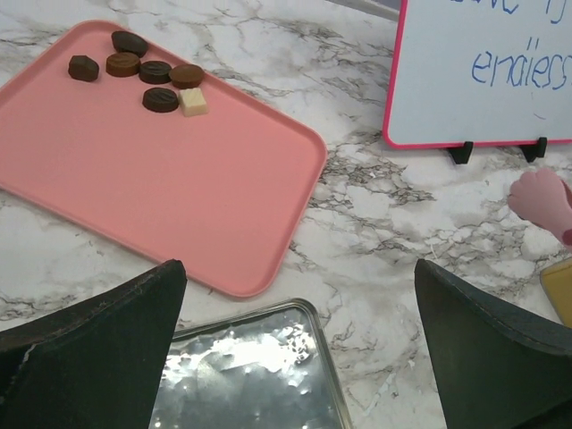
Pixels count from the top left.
### Tell me which way, left or right, the TCP should go for the pink tray seen at (191, 187).
left

### Tell me which way, left or right, the TCP should go for the chocolate seen at (83, 66).
left

### how much further does the gripper need to advance to be level with the pink tray seen at (191, 187)
Answer in meters. Round it. Leave out the unit.
0.20

### How far away does the chocolate seen at (83, 66) sit from the point where this was shot? Answer in meters. Round it. Leave out the unit.
0.38

